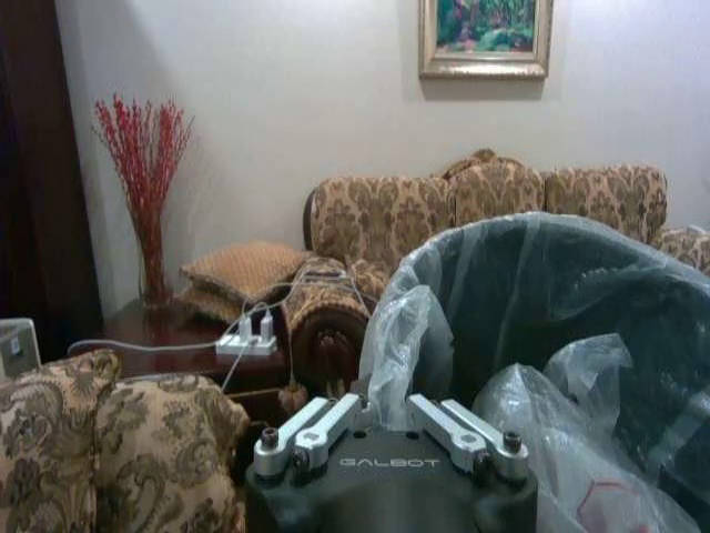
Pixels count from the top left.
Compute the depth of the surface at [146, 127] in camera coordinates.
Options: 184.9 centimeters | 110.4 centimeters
184.9 centimeters
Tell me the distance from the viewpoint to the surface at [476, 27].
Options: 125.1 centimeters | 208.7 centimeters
208.7 centimeters
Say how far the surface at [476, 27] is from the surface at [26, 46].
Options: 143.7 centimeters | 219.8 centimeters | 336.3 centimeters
219.8 centimeters
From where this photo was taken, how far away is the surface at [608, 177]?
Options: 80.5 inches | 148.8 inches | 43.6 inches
80.5 inches
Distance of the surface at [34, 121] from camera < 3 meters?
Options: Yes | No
Yes
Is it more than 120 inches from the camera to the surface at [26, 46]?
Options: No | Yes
No
